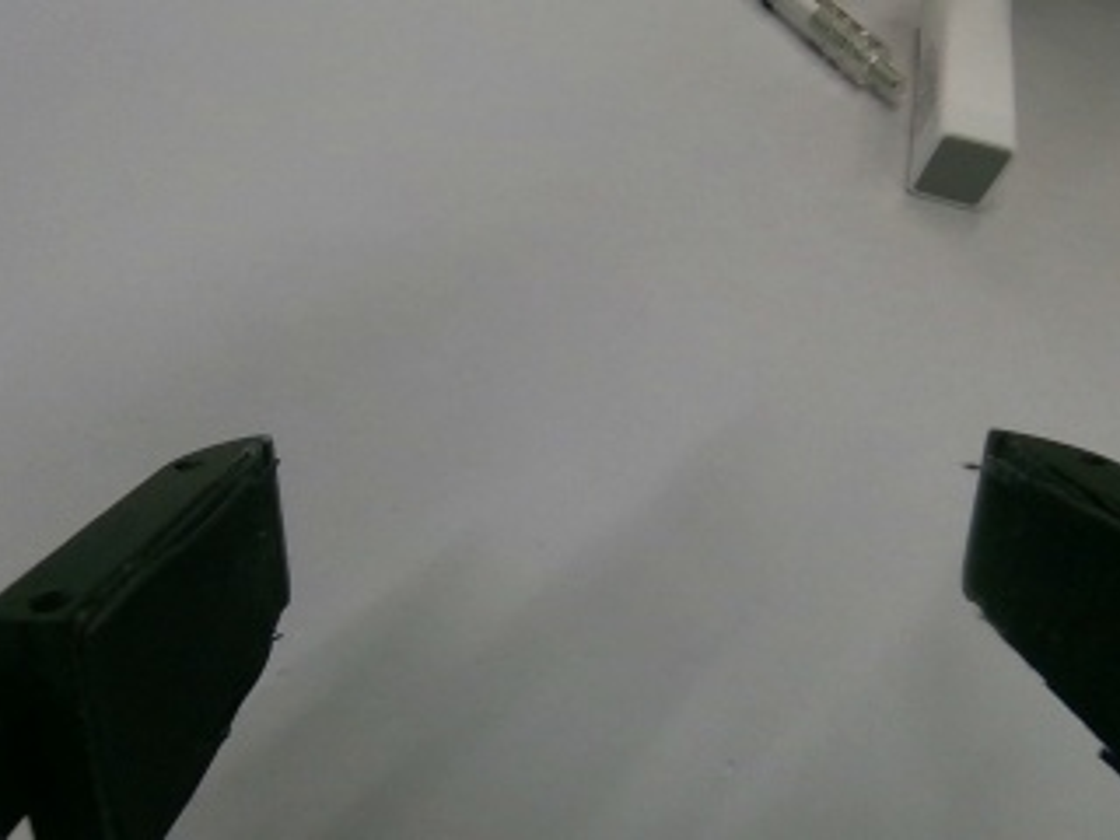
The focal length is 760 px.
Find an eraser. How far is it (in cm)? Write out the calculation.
Position in the image: (964, 54)
Opposite edges: (914, 98), (1011, 105)
Apparent span = √((1011 - 914)² + (105 - 98)²) = 97 px
Real span ≈ 2.7 cm
Distance = focal length · real span / apparent span = 760 · 2.7 / 97 = 21.2 cm
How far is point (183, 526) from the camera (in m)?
0.071
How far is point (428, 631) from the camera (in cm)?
12.7
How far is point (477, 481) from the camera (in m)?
0.144
